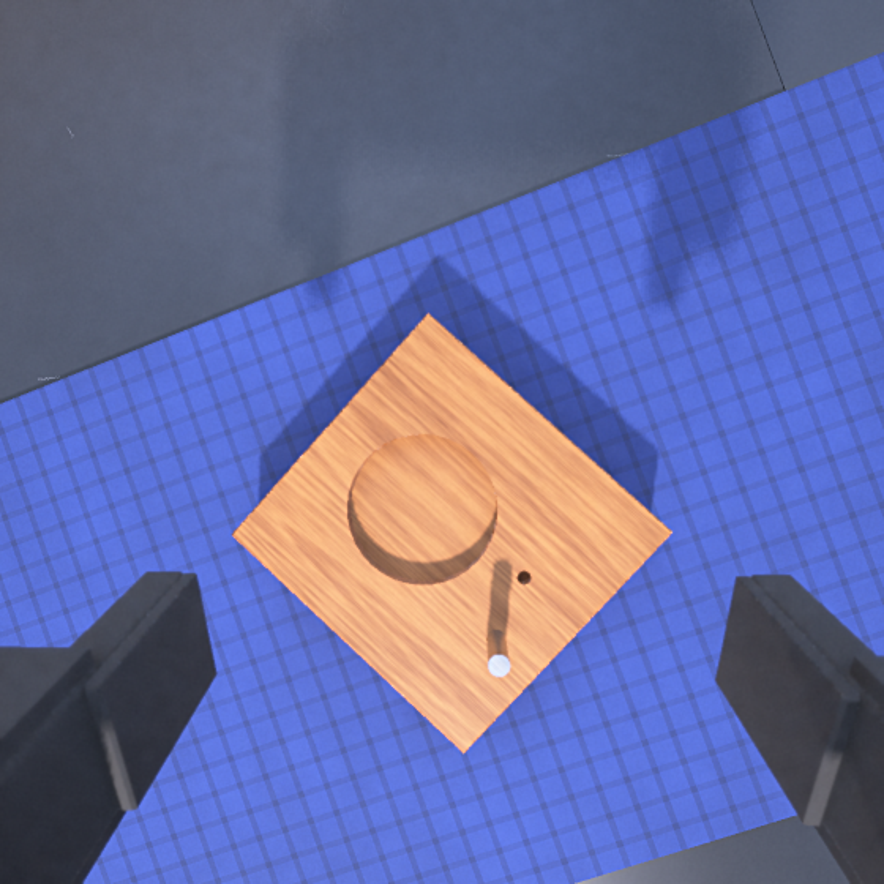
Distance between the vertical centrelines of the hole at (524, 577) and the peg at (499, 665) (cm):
2.0
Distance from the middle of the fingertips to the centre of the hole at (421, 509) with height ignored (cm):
1.9
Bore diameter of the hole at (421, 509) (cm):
4.6
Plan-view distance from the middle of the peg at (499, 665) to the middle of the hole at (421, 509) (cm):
4.5
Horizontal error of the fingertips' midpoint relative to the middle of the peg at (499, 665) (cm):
2.6
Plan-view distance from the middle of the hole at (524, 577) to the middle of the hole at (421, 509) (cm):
3.7
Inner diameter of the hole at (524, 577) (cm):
0.4
